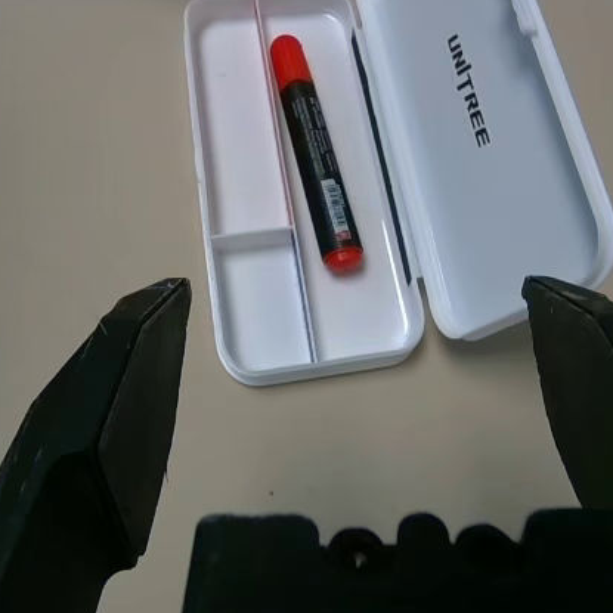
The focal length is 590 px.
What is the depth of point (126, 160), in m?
0.271
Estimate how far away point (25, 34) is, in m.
0.291
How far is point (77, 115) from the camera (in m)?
0.277
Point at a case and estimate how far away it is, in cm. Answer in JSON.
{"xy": [473, 180], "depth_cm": 22.2}
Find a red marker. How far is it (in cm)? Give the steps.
Position in the image: (336, 228)
Endpoints: (297, 159), (331, 149)
Span in the image = sqrt((331 - 297)^2 + (159 - 149)^2) = 35 px
Real span ≈ 1.6 cm
Distance from the camera = focal length * real span / span in the image = 590 * 1.6 / 35 = 27.0 cm
